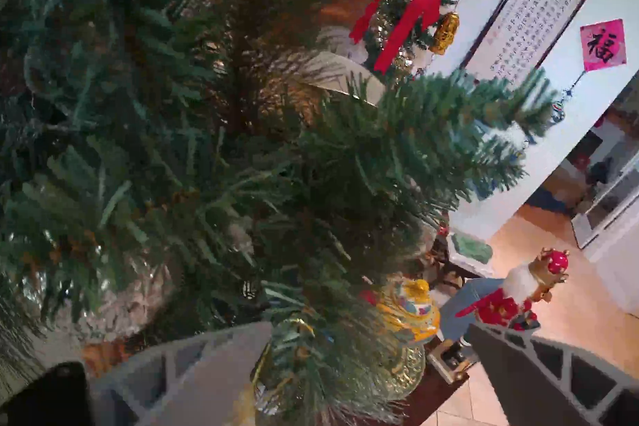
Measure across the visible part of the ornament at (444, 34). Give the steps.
Physical size ≈ 12.3 cm
Edge pixels: (437, 54), (454, 11)
Size in the image = √((454 − 437)² + (54 − 11)²) = 46 px
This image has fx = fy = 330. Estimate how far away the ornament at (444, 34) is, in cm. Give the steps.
Distance from the camera = focal length × physical size ÷ size in the image = 330 × 12.3 ÷ 46 = 88.2 cm
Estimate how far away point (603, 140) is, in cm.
355.7
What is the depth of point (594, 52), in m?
1.384
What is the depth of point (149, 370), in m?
0.072
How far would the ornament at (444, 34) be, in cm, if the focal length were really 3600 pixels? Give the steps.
Distance from the camera = focal length × physical size ÷ size in the image = 3600 × 12.3 ÷ 46 = 962.6 cm
